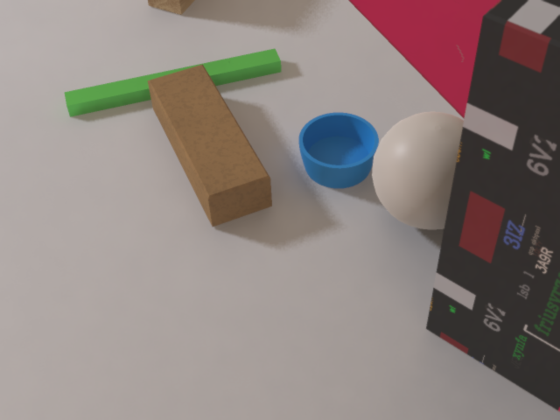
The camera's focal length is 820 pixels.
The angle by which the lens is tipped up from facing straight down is 41°.
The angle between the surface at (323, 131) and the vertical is 10°.
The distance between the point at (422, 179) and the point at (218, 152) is 81 mm.
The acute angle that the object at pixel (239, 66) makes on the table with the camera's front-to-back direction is 76°.
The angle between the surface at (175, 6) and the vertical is 0°.
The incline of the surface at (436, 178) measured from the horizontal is 50°.
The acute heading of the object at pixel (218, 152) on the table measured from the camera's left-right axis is 66°.
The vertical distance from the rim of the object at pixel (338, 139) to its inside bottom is 10 mm.
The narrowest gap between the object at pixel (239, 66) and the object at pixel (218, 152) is 4 mm.
